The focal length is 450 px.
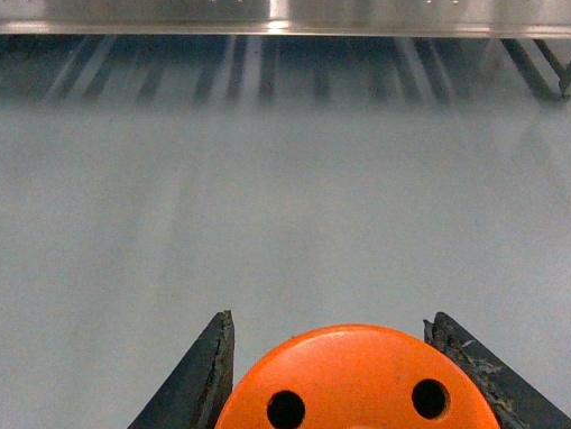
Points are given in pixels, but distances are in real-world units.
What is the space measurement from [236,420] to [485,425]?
0.038 m

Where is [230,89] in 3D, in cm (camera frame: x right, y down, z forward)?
(-17.1, -38.3, 138.1)

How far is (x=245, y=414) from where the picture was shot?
0.225ft

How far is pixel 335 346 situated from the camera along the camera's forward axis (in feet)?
0.242

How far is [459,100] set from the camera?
1.355m

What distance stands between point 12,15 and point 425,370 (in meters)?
1.233

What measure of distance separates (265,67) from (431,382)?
147.8 cm

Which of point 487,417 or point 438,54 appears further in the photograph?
point 438,54

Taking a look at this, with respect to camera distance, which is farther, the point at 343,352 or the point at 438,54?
the point at 438,54

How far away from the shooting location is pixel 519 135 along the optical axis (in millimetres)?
1251

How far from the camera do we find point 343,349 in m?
0.073

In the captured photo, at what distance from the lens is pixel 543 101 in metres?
1.356

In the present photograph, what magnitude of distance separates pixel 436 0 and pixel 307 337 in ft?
3.597

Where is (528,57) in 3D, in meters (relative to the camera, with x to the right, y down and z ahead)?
(0.800, -0.516, 1.518)

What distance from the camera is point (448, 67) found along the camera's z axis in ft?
4.825

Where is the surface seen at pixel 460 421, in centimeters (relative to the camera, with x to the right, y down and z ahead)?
(2.6, 3.1, 6.8)

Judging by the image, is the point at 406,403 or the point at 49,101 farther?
the point at 49,101

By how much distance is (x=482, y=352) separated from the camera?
0.083 m

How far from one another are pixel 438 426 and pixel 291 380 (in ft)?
0.075

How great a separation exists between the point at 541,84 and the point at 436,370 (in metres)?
1.599

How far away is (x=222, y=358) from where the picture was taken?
82mm
